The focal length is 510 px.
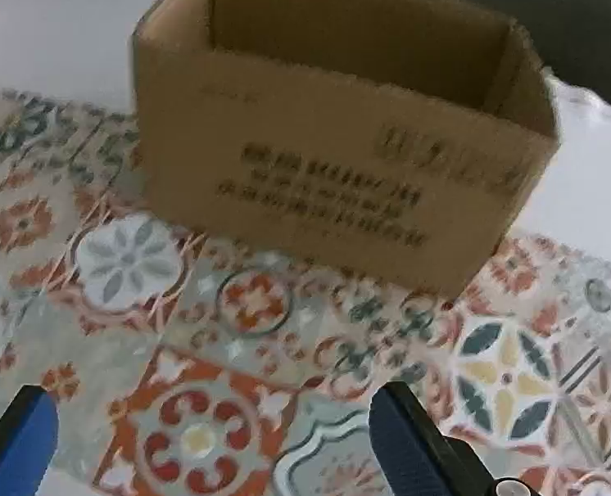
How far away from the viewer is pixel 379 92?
232mm

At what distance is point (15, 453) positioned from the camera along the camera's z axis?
0.080 m

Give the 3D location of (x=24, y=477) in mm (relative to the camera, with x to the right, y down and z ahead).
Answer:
(-55, 47, 83)

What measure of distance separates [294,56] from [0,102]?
0.839 feet

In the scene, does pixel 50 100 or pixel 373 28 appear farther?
pixel 50 100

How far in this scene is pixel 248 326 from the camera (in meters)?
0.318

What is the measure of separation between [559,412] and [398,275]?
6.13 inches

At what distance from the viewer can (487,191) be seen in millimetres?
264

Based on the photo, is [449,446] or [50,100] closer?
[449,446]

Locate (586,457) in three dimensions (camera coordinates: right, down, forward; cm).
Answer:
(20.6, 14.2, 29.5)

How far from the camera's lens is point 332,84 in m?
0.233

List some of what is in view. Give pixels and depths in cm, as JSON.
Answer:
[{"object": "patterned tile-print runner", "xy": [205, 375], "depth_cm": 29.4}, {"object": "open cardboard box", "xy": [336, 121], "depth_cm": 25.1}]

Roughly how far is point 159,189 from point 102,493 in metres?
0.196

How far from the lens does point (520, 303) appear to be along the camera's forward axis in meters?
0.362

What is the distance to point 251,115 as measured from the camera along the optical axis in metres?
0.259

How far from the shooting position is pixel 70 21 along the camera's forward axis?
52.0cm

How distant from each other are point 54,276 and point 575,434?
0.384 meters

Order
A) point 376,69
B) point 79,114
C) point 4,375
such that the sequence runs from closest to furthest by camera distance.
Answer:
point 4,375 < point 376,69 < point 79,114
